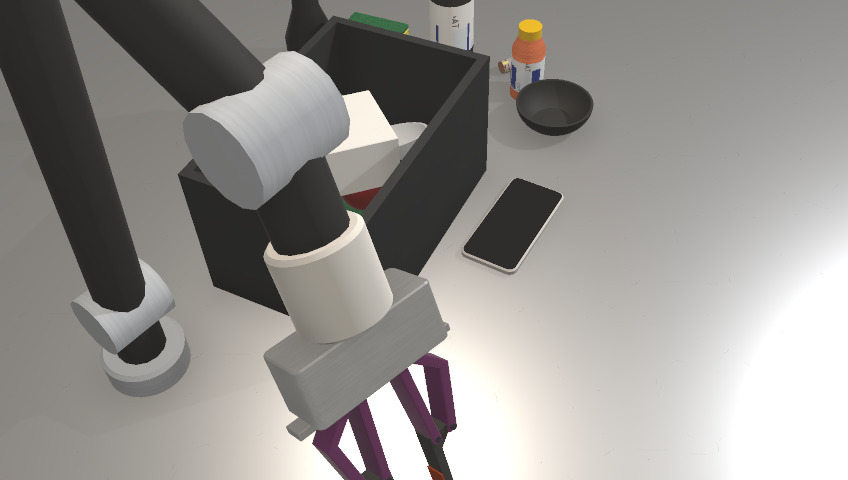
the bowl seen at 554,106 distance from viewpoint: 116.2 cm
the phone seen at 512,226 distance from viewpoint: 101.2 cm
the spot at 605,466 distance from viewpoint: 81.1 cm
